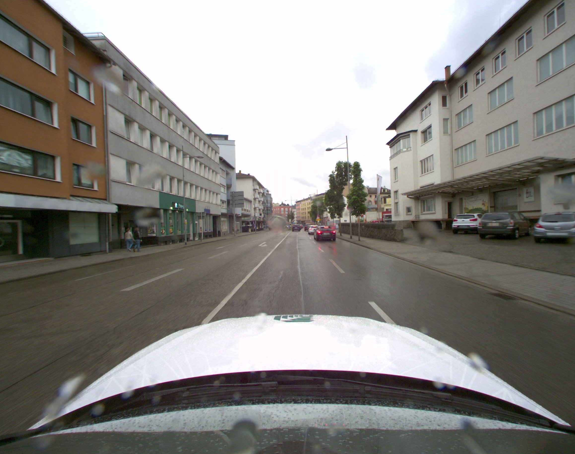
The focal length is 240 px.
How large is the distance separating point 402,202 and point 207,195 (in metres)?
29.3

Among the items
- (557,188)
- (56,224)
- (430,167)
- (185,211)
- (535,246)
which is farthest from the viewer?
(430,167)

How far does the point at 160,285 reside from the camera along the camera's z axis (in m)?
6.51

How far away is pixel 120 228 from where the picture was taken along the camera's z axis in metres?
20.0

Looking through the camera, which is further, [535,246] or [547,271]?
[535,246]

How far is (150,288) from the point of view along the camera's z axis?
20.3 feet

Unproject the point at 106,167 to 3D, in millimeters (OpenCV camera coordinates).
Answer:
(-12325, -3988, 16517)

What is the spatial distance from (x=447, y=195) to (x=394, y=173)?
37.2 ft

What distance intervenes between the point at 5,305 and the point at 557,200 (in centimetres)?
2530

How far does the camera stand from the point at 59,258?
43.5 ft

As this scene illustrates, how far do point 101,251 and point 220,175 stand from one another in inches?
1076

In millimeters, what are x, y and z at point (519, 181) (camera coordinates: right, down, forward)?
(19932, -3846, 20350)

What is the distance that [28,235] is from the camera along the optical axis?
12.7 m

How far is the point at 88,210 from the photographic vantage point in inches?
550

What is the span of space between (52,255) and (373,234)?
2215 centimetres

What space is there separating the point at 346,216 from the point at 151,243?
207 feet

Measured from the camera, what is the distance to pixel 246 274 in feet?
25.0

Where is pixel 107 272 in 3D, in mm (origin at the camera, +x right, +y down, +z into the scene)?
(-7077, 1758, 9558)

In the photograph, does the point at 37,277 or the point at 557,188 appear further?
the point at 557,188

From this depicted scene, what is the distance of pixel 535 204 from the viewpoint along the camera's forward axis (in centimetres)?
1964

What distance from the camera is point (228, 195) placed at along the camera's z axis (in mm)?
44948

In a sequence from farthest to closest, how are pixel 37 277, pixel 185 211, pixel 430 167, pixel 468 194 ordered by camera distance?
1. pixel 430 167
2. pixel 468 194
3. pixel 185 211
4. pixel 37 277
